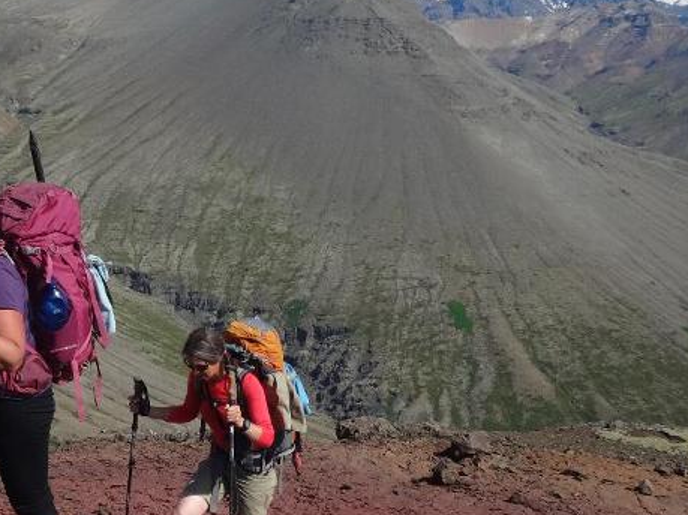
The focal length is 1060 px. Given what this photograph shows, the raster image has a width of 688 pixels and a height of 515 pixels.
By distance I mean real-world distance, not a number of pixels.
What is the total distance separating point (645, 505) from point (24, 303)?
11.5 meters

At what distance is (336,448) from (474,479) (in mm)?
2400

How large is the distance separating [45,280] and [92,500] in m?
6.81

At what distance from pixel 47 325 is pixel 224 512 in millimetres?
7750

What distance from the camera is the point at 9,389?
7.60 m

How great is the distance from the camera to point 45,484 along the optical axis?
8.20 m

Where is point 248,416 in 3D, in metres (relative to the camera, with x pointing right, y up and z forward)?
(-0.89, -1.48, 9.71)

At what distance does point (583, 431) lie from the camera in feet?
77.9

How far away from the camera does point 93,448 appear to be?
17151 millimetres

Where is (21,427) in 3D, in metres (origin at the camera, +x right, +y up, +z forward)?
(-2.42, -1.28, 7.76)

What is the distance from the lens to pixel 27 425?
7.77m

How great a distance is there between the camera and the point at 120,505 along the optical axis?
13.7 metres

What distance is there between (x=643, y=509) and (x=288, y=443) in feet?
25.6

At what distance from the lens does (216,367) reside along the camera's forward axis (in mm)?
9697

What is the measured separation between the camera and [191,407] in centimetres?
1003

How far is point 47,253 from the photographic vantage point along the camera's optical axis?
25.7 feet

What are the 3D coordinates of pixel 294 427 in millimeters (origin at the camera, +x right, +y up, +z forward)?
(-488, -1646, 10176)
